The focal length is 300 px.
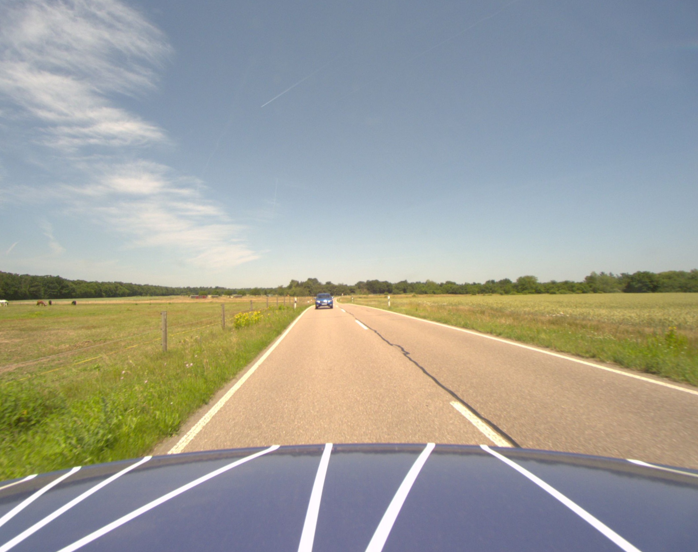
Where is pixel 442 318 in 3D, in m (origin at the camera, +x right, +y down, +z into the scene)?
(4.38, 2.04, 14.43)

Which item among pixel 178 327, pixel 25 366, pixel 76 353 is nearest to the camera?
pixel 25 366

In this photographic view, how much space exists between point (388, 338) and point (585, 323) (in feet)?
38.0

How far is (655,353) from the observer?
6.98 m

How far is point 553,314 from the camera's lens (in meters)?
18.0

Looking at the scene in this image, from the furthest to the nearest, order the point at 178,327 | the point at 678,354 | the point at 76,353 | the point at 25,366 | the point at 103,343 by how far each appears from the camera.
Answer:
the point at 178,327, the point at 103,343, the point at 76,353, the point at 25,366, the point at 678,354

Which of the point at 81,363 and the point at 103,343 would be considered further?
the point at 103,343

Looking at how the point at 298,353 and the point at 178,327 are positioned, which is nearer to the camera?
the point at 298,353

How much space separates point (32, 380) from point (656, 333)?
19.8 metres

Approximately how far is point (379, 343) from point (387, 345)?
1.25 ft

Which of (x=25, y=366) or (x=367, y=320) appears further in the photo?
(x=367, y=320)

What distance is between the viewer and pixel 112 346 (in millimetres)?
11828

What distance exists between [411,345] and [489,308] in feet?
56.7

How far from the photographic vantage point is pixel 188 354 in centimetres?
791

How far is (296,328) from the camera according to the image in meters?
14.1

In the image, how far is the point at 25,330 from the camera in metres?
17.5

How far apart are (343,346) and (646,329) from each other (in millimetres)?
12850

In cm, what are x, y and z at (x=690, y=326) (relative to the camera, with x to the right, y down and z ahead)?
(1251, 191, 1183)

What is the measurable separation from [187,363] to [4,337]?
17.3 metres

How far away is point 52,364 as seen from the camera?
30.1 ft

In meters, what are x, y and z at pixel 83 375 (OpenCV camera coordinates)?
(-6.93, 2.59, 7.31)

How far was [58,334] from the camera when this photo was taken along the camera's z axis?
15.9m

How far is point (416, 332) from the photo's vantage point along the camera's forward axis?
37.7 feet
